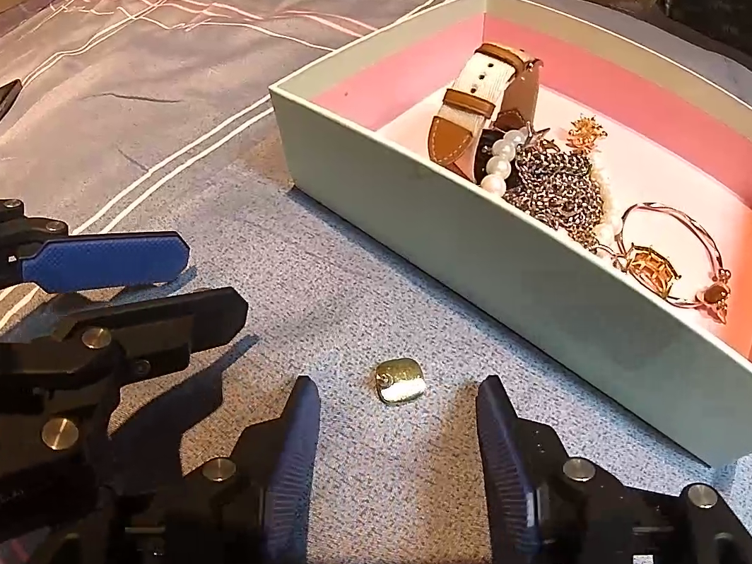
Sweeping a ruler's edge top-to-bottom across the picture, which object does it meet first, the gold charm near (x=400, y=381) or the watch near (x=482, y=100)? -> The watch.
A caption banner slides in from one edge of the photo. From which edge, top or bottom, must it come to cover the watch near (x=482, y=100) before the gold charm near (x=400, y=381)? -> Top.
